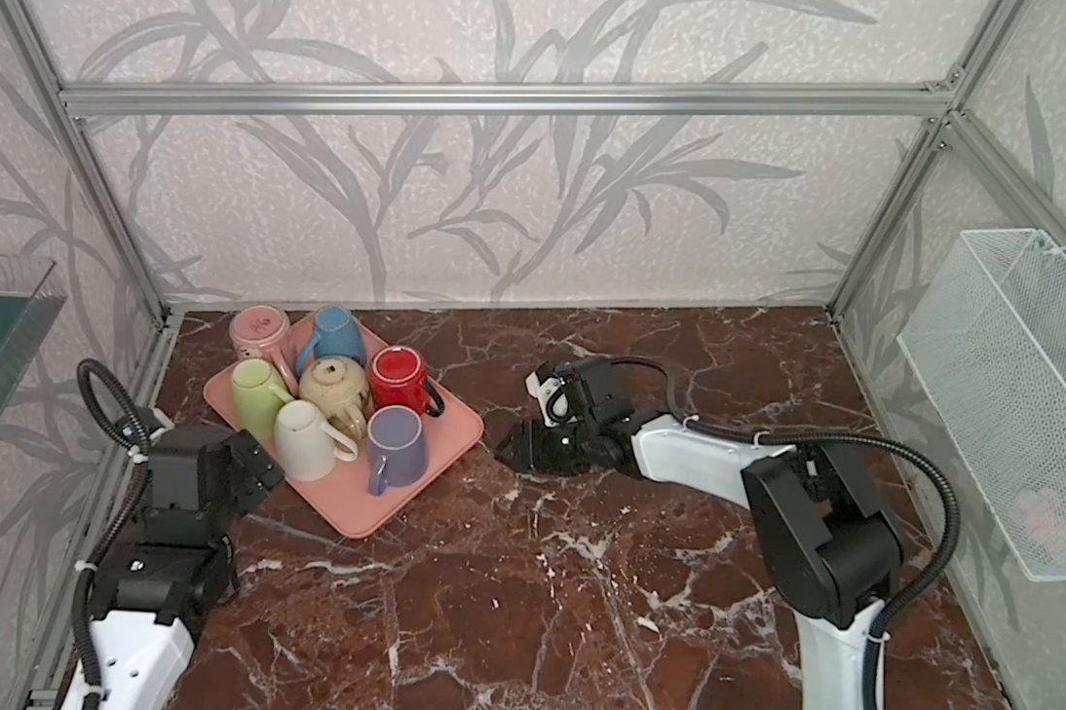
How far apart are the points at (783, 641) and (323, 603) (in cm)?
57.4
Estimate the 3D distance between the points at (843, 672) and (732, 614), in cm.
32.4
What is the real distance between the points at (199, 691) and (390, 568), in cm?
26.3
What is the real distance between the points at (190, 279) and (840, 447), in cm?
104.4
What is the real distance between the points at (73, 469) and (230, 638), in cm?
37.3
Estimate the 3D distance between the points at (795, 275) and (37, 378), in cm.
118.8
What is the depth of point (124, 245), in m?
1.132
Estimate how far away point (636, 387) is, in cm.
113.8
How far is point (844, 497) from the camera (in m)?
0.594
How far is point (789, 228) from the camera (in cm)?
117.1
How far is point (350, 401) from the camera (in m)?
1.028
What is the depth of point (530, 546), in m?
0.958
